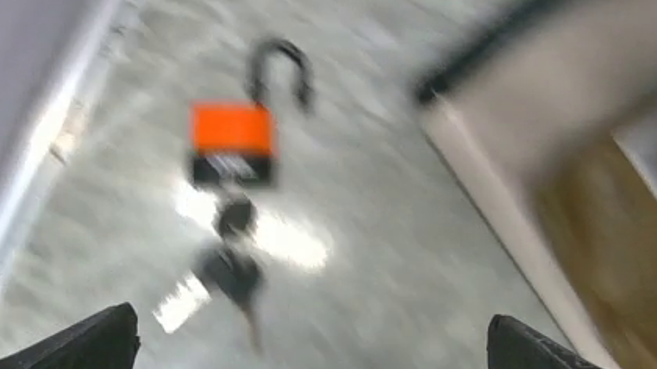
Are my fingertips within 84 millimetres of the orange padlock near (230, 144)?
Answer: nope
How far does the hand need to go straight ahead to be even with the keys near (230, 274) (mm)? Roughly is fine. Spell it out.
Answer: one hundred twenty-two millimetres
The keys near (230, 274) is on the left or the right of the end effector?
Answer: left
